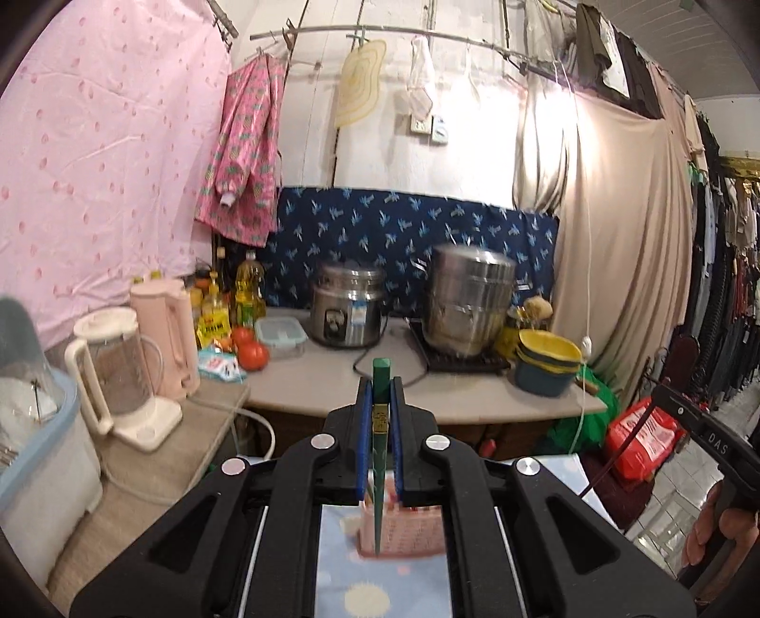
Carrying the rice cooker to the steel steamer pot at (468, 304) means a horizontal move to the right in the frame.
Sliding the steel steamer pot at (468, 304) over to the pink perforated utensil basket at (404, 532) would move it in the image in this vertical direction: down.
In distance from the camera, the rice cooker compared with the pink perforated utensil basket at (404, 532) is farther.
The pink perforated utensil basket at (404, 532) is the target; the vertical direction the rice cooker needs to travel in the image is down.
